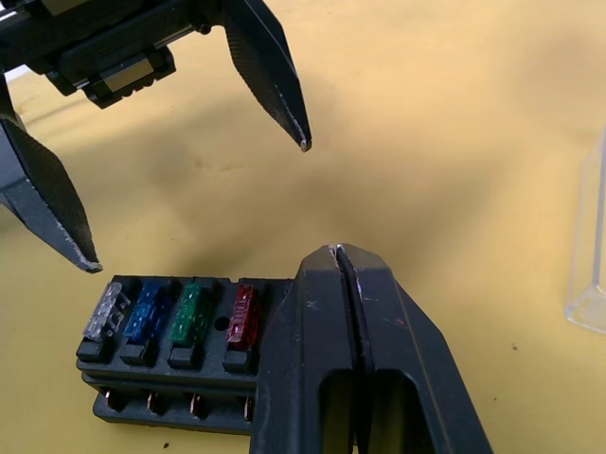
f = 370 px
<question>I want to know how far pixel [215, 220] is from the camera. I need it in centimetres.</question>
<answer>18 cm.</answer>
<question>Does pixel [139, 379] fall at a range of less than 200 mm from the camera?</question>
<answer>Yes.</answer>
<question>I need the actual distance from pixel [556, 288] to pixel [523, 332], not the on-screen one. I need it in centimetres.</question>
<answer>2 cm.</answer>
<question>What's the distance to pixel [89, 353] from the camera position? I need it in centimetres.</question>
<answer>11 cm.</answer>
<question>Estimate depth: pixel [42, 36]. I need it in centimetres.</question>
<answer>11 cm.</answer>
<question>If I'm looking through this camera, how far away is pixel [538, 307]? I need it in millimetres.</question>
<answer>126 mm.</answer>
